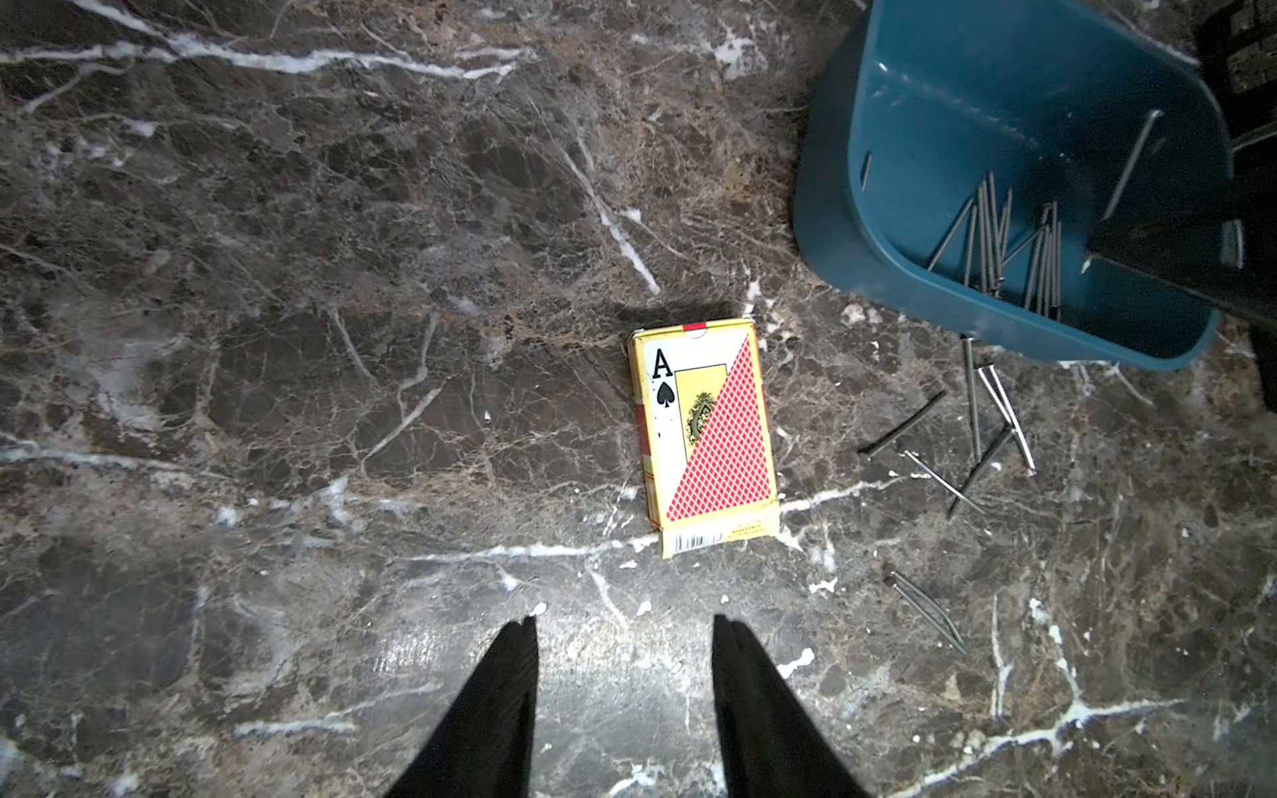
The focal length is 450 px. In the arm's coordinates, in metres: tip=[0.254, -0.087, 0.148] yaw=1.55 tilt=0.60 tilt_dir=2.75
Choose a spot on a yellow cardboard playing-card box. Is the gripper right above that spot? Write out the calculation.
Yellow cardboard playing-card box: pixel (694, 364)
Spot straight below the gripper: (564, 517)
Offset right in the image ≈ 0.063 m
Offset up in the image ≈ 0.072 m
Image right, in the arm's axes = (cos(yaw), sin(yaw)) = (cos(1.55), sin(1.55)) = (0.021, 1.000)
Image up, in the arm's axes = (-sin(yaw), cos(yaw)) = (-1.000, 0.021)
Move = offset right × image right + offset up × image up = 0.063 × (0.021, 1.000) + 0.072 × (-1.000, 0.021) = (-0.071, 0.065) m
New position = tip + move = (0.254, -0.087) + (-0.071, 0.065) = (0.183, -0.022) m
Distance to move = √((-0.071)² + 0.065²) = 0.096 m
Lined up (within 0.02 m)? 0.096 ≥ 0.02, so no
